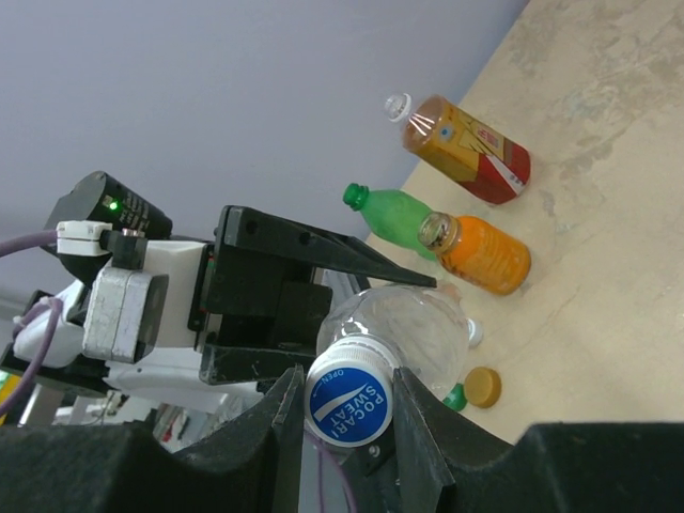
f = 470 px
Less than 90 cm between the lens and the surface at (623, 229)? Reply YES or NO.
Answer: YES.
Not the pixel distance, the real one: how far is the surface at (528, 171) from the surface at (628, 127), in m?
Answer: Somewhere around 0.111 m.
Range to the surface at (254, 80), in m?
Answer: I'd say 0.666 m.
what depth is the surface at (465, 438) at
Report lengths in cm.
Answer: The depth is 7.9 cm.
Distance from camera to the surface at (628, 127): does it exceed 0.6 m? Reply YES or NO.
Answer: NO.
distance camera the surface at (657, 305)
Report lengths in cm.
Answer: 35.0 cm from the camera.
